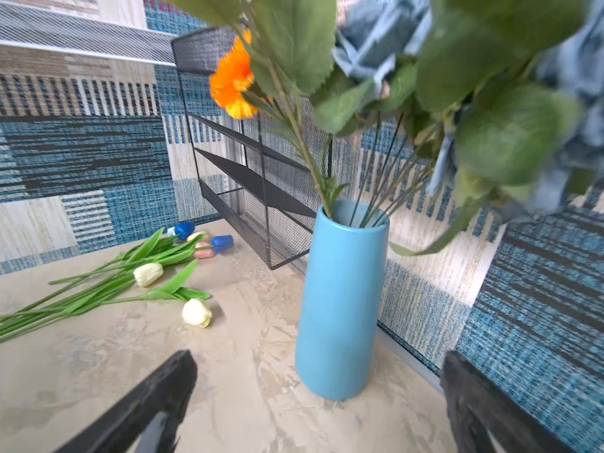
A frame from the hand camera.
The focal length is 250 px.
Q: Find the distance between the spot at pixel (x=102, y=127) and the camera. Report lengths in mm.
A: 555 mm
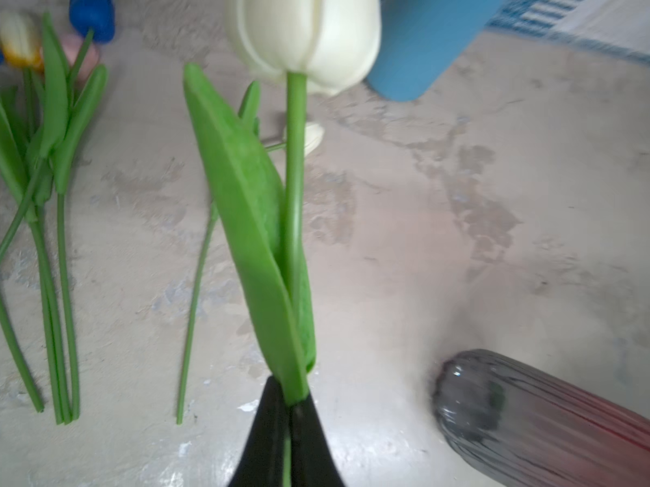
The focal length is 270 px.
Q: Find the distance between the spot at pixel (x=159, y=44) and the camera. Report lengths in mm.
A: 263 mm
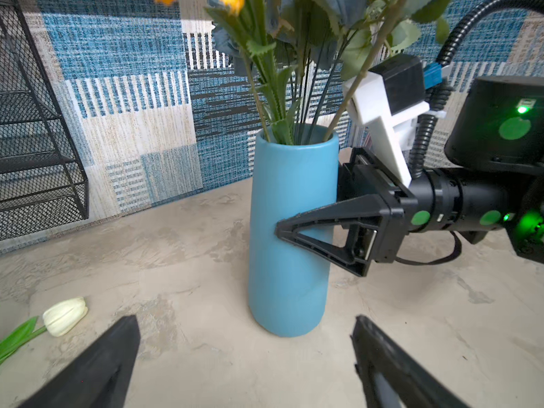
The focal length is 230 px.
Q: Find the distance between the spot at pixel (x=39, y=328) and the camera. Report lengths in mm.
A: 258 mm
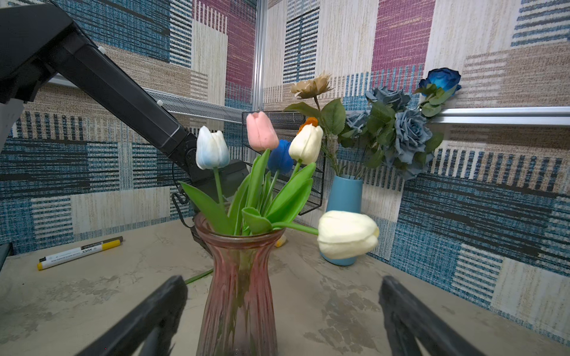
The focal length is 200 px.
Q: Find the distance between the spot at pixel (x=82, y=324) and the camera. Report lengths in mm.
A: 319 mm
